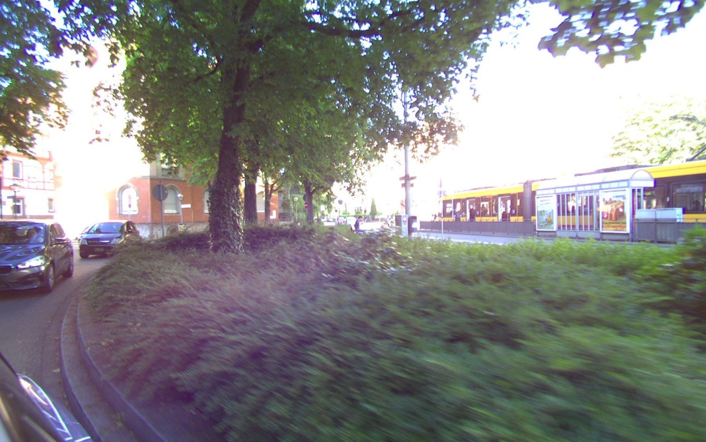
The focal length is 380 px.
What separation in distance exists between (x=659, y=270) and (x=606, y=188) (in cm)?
1442

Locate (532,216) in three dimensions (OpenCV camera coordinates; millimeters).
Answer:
(11489, -271, 24161)

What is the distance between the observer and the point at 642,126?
33760 millimetres

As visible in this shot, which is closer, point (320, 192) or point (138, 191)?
point (320, 192)

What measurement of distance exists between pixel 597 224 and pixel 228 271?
1756cm

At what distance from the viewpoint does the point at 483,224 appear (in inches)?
997

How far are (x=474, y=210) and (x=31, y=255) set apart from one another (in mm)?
30176

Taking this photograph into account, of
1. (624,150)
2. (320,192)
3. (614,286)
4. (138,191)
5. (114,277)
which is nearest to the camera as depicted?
(614,286)

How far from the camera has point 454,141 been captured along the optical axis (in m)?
10.6

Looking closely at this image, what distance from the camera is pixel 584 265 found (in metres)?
4.95

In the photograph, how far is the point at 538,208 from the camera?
78.4ft

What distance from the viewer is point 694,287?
12.4 ft

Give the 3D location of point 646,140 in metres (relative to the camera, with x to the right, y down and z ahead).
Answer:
(26.05, -6.92, 33.56)

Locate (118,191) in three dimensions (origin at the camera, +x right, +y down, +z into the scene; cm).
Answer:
(-2062, -257, 3287)

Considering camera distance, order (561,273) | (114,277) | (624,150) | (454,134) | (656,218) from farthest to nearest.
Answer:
(624,150)
(656,218)
(454,134)
(114,277)
(561,273)

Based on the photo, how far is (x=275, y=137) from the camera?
794 cm

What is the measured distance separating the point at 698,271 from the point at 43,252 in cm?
1128

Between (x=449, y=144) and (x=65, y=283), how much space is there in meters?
10.6

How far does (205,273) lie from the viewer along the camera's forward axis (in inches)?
240

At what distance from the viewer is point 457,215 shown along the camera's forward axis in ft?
96.3

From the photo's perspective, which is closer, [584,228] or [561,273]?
[561,273]

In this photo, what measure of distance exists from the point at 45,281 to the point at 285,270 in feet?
19.4

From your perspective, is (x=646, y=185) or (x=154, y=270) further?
(x=646, y=185)
